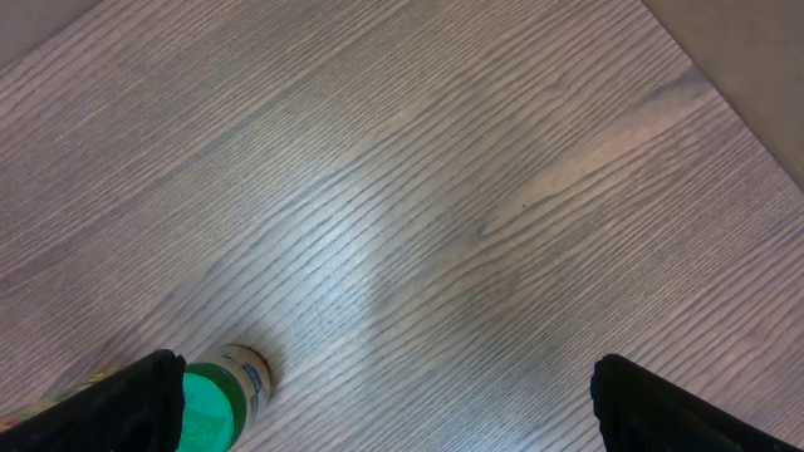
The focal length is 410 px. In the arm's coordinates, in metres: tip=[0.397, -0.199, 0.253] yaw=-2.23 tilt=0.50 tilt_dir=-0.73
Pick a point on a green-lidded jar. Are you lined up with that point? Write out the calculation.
Green-lidded jar: pixel (228, 378)
Where the gripper would land: (388, 285)
Gap right in the image: about -0.110 m
Gap up in the image: about -0.057 m
Image right, in the arm's axes = (cos(yaw), sin(yaw)) = (cos(-2.23), sin(-2.23)) = (-0.612, -0.790)
Image up, in the arm's axes = (-sin(yaw), cos(yaw)) = (0.790, -0.612)
Move = gap right * image right + gap up * image up = -0.110 * (-0.612, -0.790) + (-0.057) * (0.790, -0.612) = (0.022, 0.122) m
Goal = tip + move = (0.397, -0.199) + (0.022, 0.122) = (0.419, -0.077) m
Distance to move = sqrt(0.022^2 + 0.122^2) = 0.124 m
Lined up (within 0.02 m)? 0.124 >= 0.02, so no
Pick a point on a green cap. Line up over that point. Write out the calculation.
Green cap: pixel (207, 425)
Where the gripper would land: (388, 285)
Gap right in the image: about -0.118 m
Gap up in the image: about -0.083 m
Image right, in the arm's axes = (cos(yaw), sin(yaw)) = (cos(-2.23), sin(-2.23)) = (-0.612, -0.790)
Image up, in the arm's axes = (-sin(yaw), cos(yaw)) = (0.790, -0.612)
Move = gap right * image right + gap up * image up = -0.118 * (-0.612, -0.790) + (-0.083) * (0.790, -0.612) = (0.007, 0.144) m
Goal = tip + move = (0.397, -0.199) + (0.007, 0.144) = (0.404, -0.055) m
Distance to move = sqrt(0.007^2 + 0.144^2) = 0.144 m
Lined up before moving (within 0.02 m)? 0.144 >= 0.02, so no
